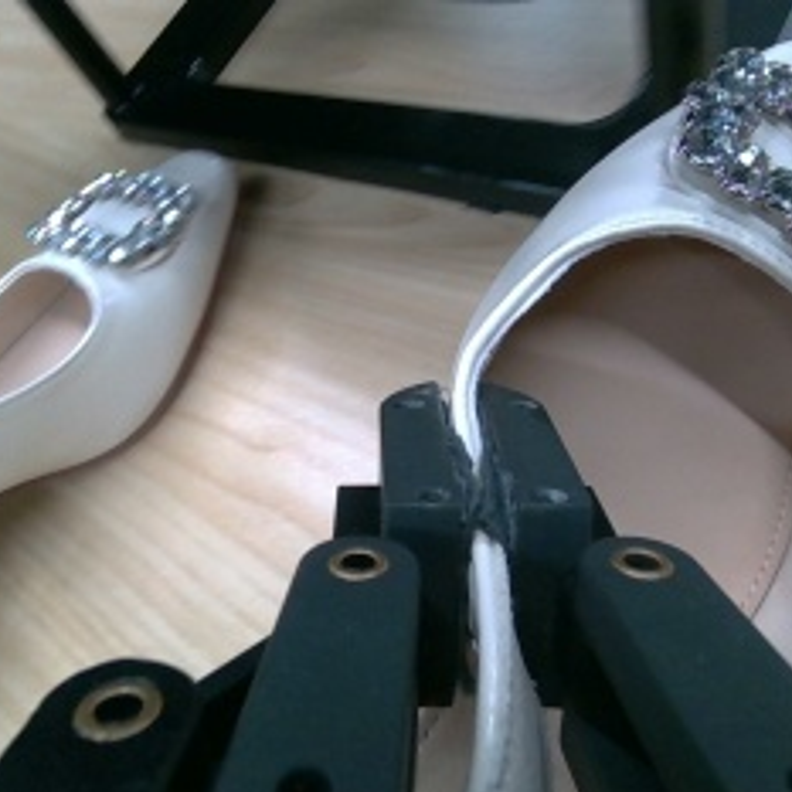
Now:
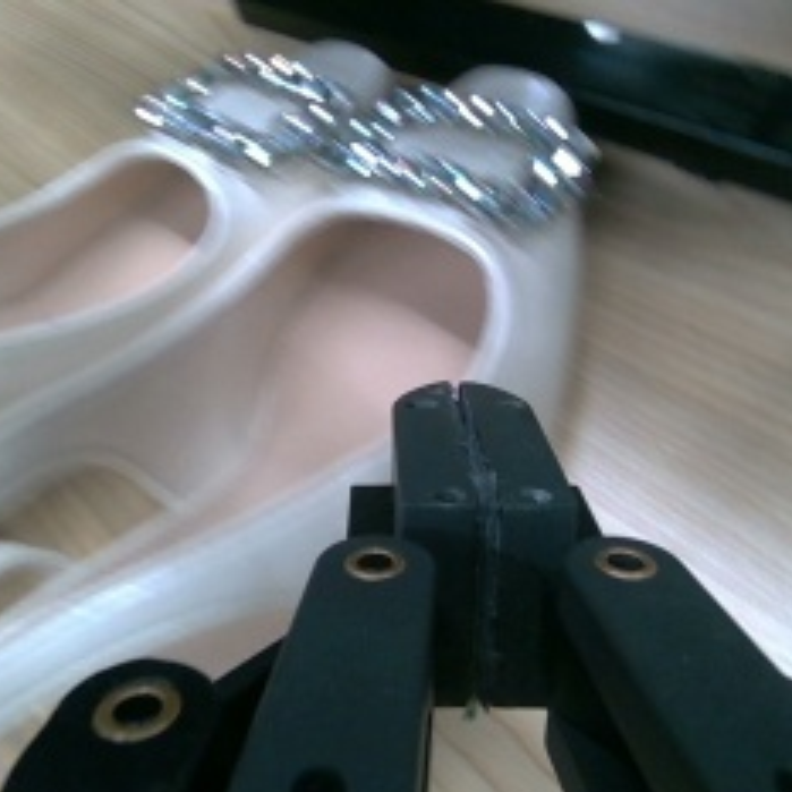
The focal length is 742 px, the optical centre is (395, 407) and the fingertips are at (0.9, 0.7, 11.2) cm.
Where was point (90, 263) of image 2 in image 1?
[12, 359]
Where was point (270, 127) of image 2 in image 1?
[131, 231]
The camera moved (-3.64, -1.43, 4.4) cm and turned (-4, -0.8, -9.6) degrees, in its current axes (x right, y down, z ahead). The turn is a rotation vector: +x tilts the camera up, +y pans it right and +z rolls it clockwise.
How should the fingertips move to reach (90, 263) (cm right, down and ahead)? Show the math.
In image 1: (12, 359)
Lens distortion: small
With the camera's turn undone = (12, 359) rotated by (4, 0.8, 9.6) degrees = (39, 245)
Shift in x = 39 − 90 = -51 px
Pixels from centre = 39 − 395 = -356 px
Depth = (focal length × move right − pixels from centre × move ahead) / shift = (742 × (-3.64) − (-356) × 4.4) / (-51) = (-2700.88 − (-1566.4)) / (-51) = -1134.48 / (-51) = 22.2 cm
Right of the camera = (x − centre x) × depth / focal length = (90 − 395) × 22.2 / 742 = -9.1 cm
Down from the camera = (y − centre y) × depth / focal length = (263 − 407) × 22.2 / 742 = -4.3 cm
Offset = (right, down, depth) − fingertips = (-9.1, -4.3, 22.2) − (0.9, 0.7, 11.2) = (-10.0, -5.0, 11.0) cm
Is that point where the fingertips would close? no
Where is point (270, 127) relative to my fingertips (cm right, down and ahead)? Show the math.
In image 1: (131, 231)
Lens distortion: small
With the camera's turn undone = (131, 231) rotated by (4, 0.8, 9.6) degrees = (175, 135)
Shift in x = 175 − 270 = -95 px
Pixels from centre = 175 − 395 = -220 px
Depth = (focal length × move right − pixels from centre × move ahead) / shift = (742 × (-3.64) − (-220) × 4.4) / (-95) = (-2700.88 − (-968)) / (-95) = -1732.88 / (-95) = 18.2 cm
Right of the camera = (x − centre x) × depth / focal length = (270 − 395) × 18.2 / 742 = -3.1 cm
Down from the camera = (y − centre y) × depth / focal length = (127 − 407) × 18.2 / 742 = -6.9 cm
Offset = (right, down, depth) − fingertips = (-3.1, -6.9, 18.2) − (0.9, 0.7, 11.2) = (-4.0, -7.6, 7.0) cm
Is that point where the fingertips would close? no
